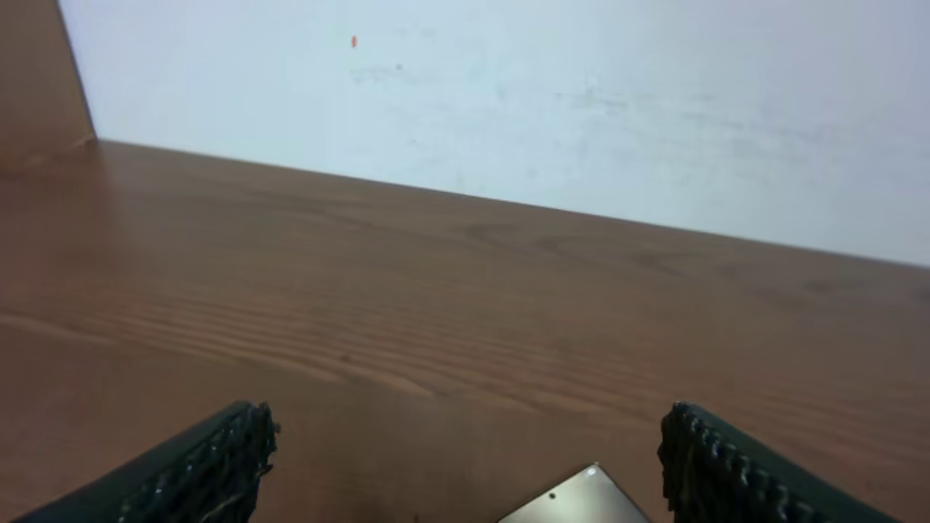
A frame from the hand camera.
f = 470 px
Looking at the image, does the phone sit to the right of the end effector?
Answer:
Yes.
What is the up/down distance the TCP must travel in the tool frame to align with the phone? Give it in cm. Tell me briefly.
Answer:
Target offset 15.8 cm down.
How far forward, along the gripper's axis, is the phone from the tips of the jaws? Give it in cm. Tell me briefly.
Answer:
Looks like 10.3 cm.
